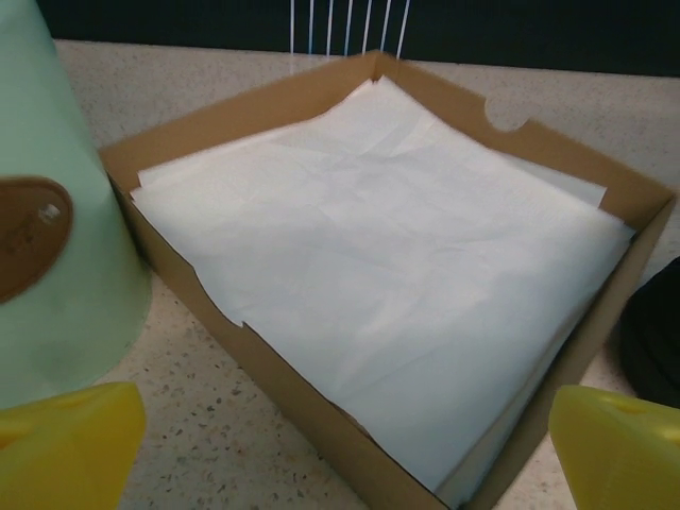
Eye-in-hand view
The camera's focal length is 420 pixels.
Prompt: how far away is pixel column 357, row 344 from the camera in this shot
Measure in centimeters. Roughly is fine. Digits only.
Response: 17

Prompt: What's nearer the camera in this picture, pixel column 398, row 409 or pixel column 503, row 465?
Response: pixel column 503, row 465

Prompt: what depth is pixel column 653, row 82 at
Measure in centimeters. Roughly is fine. Digits only.
Response: 46

